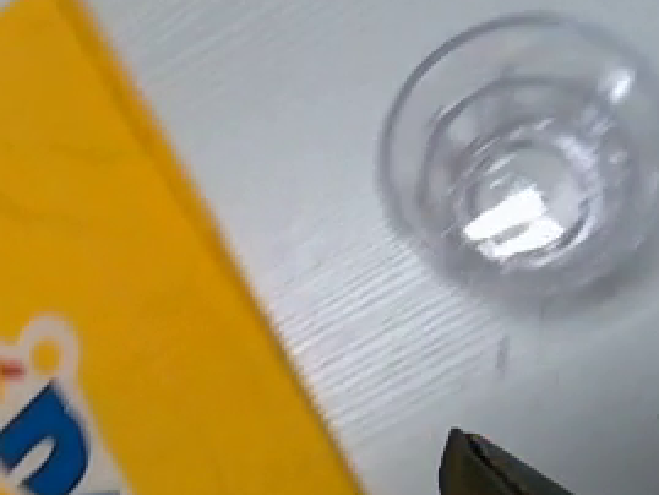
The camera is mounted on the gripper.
**Estimate how far from the lens the point at (596,209) is.
[a] 171 millimetres [b] 370 millimetres**
b

**The point at (425,275) is how far from the camera?
[a] 182 millimetres [b] 87 millimetres [c] 800 millimetres [d] 381 millimetres**
d

**More than 200 millimetres between the camera and the point at (371,280)?
[a] Yes [b] No**
a

**distance camera the point at (297,20)
[a] 403 millimetres [b] 731 millimetres**
a

**What is the true 3D distance from the point at (297,20) to the point at (346,74)?
[a] 60 millimetres [b] 31 millimetres**
b

**I'd like to know the distance between the point at (596,209) and the point at (527,192).
[a] 26 millimetres [b] 50 millimetres [c] 13 millimetres [d] 7 millimetres**
a

**Give the depth of the point at (527,192) relative to the camera.
[a] 376 millimetres [b] 824 millimetres**
a

**How far is the point at (258,192) away from the point at (425,275)?
[a] 77 millimetres [b] 138 millimetres [c] 249 millimetres**
a

